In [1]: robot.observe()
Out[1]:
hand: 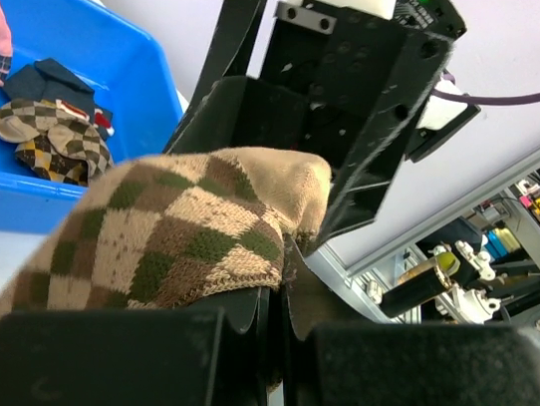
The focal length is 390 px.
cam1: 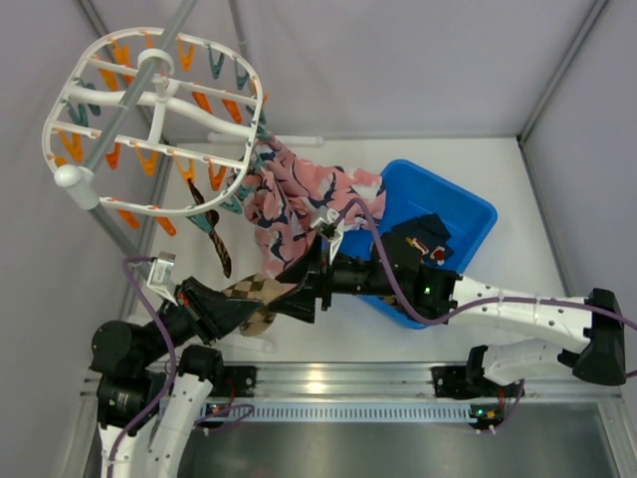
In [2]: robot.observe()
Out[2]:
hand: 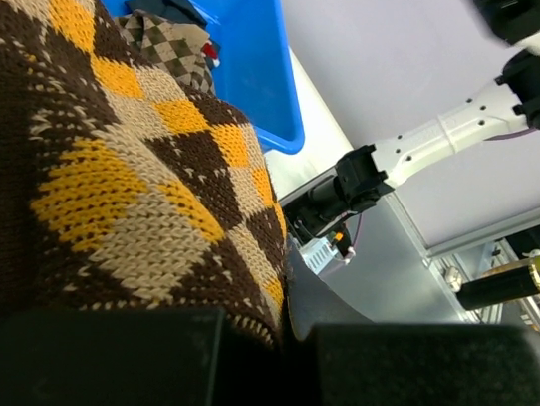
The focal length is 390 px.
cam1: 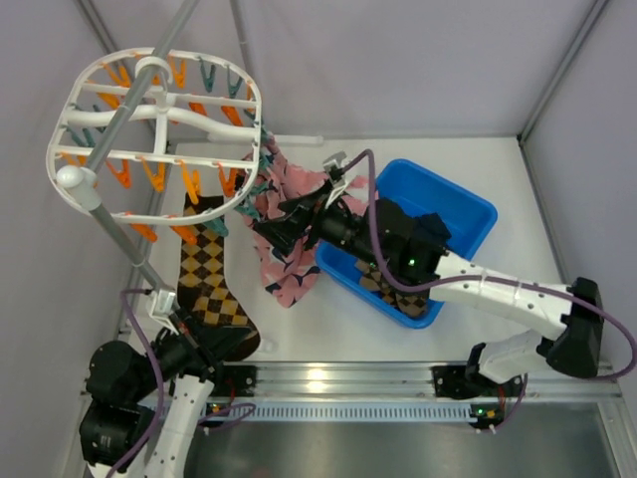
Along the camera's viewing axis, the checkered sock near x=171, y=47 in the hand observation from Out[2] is 0.526 m out.
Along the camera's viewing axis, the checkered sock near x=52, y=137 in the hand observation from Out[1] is 0.499 m out.
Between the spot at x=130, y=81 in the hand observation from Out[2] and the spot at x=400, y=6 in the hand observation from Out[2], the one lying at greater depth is the spot at x=400, y=6 in the hand observation from Out[2].
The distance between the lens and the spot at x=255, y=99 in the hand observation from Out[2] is 0.595 m.
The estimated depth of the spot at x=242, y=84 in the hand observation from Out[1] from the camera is 0.222 m.
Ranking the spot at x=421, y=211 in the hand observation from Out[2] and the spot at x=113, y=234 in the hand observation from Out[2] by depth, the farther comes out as the spot at x=421, y=211 in the hand observation from Out[2].
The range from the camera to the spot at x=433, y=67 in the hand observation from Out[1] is 0.180 m.
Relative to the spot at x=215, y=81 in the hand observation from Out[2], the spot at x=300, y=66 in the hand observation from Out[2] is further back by 0.260 m.
